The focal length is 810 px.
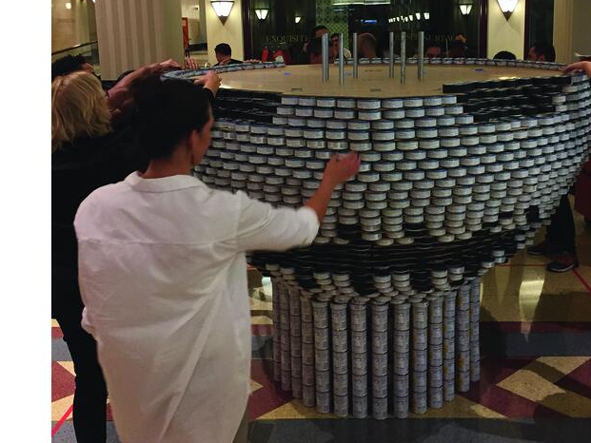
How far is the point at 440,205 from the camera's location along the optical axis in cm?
147

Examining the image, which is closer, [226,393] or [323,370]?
[226,393]

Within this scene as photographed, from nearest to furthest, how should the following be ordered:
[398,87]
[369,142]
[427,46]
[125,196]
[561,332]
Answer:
[125,196] → [369,142] → [398,87] → [561,332] → [427,46]

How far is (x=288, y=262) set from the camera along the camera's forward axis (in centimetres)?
173

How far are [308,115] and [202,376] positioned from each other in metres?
0.44

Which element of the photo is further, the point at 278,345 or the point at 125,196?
the point at 278,345

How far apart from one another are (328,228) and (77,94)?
0.49 m

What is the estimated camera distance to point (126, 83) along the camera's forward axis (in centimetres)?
150

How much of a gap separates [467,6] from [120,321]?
29.1 feet

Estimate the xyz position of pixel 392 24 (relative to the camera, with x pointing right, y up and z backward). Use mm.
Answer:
(1156, 2354, -9644)

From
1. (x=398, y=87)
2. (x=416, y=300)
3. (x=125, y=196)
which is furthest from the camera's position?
(x=416, y=300)

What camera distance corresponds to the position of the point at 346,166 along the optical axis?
3.94ft

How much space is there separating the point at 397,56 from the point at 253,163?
108cm

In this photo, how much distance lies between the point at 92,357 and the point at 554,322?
1841 mm

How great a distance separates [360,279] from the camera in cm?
175

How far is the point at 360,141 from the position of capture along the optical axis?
131cm

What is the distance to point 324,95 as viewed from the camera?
1.37 m

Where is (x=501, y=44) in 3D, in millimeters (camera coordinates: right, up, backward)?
(2328, 2014, -9089)

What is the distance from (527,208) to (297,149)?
0.66 meters

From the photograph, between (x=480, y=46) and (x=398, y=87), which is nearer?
(x=398, y=87)

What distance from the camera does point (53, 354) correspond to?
8.37 feet

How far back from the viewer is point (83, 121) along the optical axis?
126cm

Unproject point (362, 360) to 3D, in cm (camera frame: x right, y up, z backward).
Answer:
(17, -36, -211)
